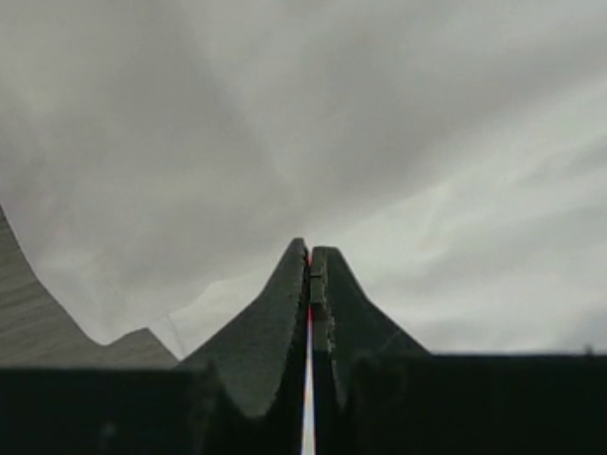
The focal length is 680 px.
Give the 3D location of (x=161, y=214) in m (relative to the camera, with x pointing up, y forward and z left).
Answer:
(0.004, 0.196, 0.041)

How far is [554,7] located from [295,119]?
7.0 cm

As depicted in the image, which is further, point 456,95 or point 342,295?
point 456,95

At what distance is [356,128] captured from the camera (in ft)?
0.58

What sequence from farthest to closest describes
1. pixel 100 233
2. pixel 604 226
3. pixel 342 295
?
pixel 100 233, pixel 604 226, pixel 342 295

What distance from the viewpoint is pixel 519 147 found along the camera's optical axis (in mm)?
172

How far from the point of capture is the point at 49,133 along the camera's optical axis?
188mm

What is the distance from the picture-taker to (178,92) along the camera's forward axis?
0.18 meters

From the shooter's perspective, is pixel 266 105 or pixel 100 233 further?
pixel 100 233

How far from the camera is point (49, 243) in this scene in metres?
0.21

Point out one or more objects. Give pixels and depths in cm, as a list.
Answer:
- white t-shirt (431, 49): 16.5 cm

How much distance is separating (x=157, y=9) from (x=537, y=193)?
4.34 inches

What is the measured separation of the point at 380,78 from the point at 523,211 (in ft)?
0.18

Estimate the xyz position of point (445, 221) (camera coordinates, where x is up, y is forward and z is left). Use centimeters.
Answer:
(0.2, 19.3, -4.1)

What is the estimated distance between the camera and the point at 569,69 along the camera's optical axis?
160 mm

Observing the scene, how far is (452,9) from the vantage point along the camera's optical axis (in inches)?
6.24

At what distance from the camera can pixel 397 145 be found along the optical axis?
0.18 m

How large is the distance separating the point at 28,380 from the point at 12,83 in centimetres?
16.5
